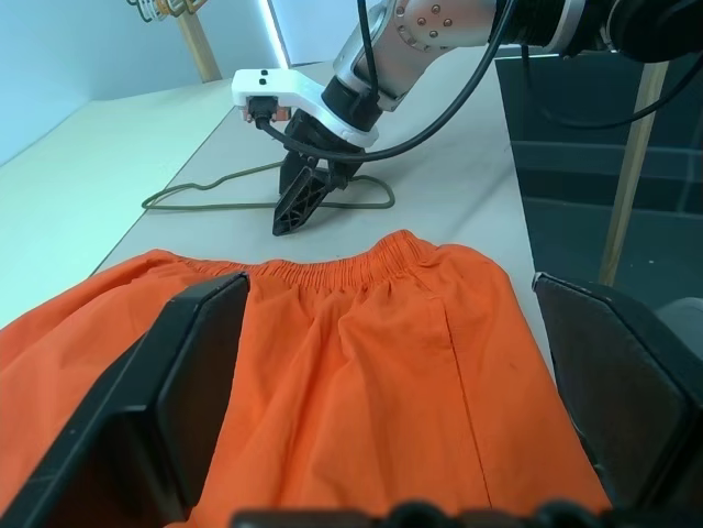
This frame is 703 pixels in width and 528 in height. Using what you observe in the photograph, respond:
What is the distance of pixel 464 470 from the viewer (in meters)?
0.194

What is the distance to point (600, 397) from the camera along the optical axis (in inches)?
3.08

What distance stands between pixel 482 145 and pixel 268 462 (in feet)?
1.096

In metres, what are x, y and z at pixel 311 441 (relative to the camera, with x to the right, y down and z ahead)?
(-0.020, 0.087, 0.215)

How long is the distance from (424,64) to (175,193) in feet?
1.023

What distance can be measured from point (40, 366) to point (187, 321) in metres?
0.286

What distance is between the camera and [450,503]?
0.608 ft

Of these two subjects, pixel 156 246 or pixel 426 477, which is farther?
pixel 156 246

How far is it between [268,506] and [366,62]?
28.9cm

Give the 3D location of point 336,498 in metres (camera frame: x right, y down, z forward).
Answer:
(-0.006, 0.103, 0.191)

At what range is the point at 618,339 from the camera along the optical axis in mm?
73

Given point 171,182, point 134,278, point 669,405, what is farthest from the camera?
point 171,182

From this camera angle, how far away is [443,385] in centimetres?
22.5

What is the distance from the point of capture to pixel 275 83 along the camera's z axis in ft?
1.090

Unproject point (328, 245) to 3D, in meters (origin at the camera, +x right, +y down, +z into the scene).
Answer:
(-0.018, -0.017, 0.358)

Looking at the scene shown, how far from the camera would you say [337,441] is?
208 mm

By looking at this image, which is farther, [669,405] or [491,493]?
[491,493]

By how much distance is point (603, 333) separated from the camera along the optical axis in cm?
7.7

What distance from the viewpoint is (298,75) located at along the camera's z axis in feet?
1.124

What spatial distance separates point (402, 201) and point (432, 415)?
0.208 meters

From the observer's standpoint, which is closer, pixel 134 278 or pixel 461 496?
pixel 461 496

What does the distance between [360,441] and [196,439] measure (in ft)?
0.496

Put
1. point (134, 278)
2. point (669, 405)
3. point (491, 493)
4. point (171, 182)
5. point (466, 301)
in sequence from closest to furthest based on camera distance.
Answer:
point (669, 405) < point (491, 493) < point (466, 301) < point (134, 278) < point (171, 182)
